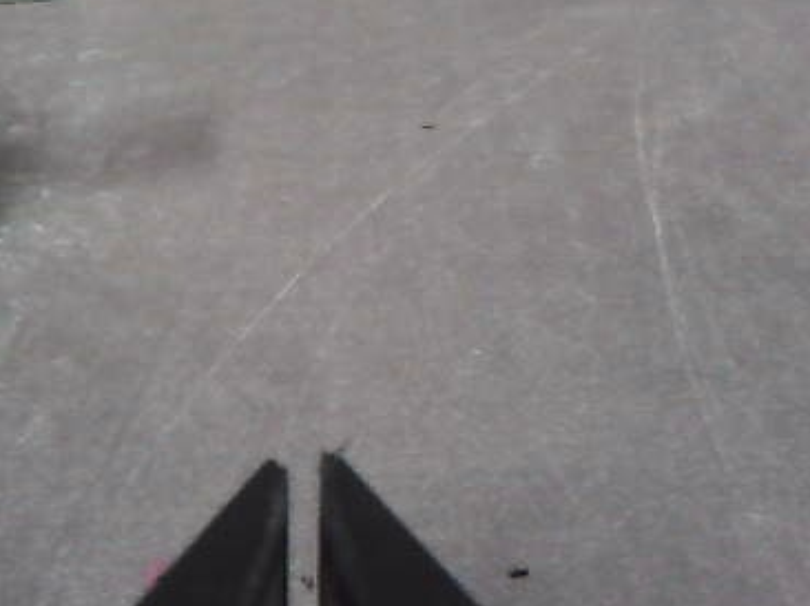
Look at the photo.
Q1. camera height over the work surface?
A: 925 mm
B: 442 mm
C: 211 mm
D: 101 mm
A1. C

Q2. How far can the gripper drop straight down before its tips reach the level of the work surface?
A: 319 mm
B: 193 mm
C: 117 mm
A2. C

